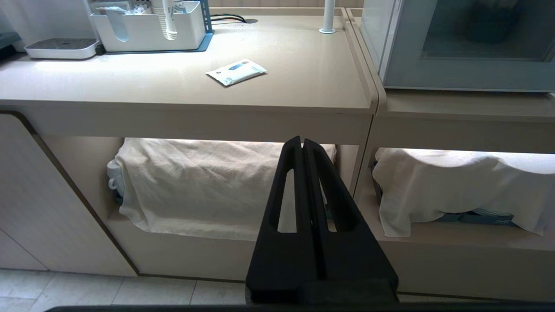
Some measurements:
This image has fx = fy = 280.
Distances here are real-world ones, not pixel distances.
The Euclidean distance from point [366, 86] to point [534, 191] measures 64 centimetres.
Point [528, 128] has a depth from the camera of 57 centimetres.
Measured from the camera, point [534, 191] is 80 centimetres away.
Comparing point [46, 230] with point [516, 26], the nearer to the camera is point [516, 26].
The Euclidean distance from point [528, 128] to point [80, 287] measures 163 centimetres.
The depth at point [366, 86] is 60 centimetres.
